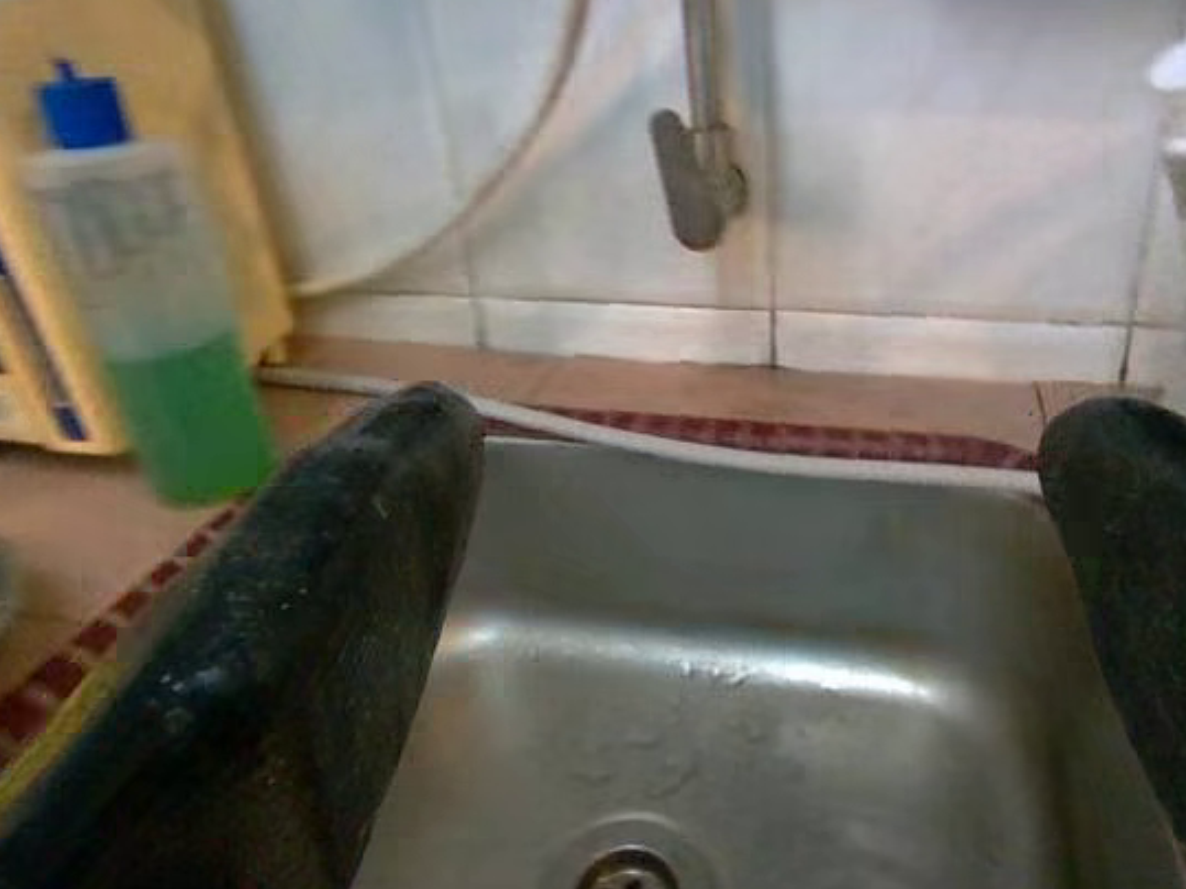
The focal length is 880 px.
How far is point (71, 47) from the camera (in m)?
0.404
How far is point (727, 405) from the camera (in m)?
0.492
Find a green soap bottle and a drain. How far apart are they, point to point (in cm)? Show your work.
Green soap bottle: pixel (139, 304), depth ≈ 39.0 cm
Drain: pixel (630, 879), depth ≈ 42.5 cm
Difference in the image plane ≈ 35.0 cm
Depth difference = 42.5 − 39.0 = 3.5 cm
Total distance = √(difference in the image plane² + depth difference²) = √(35.0² + 3.5²) = 35.2 cm
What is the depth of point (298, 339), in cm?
59.2
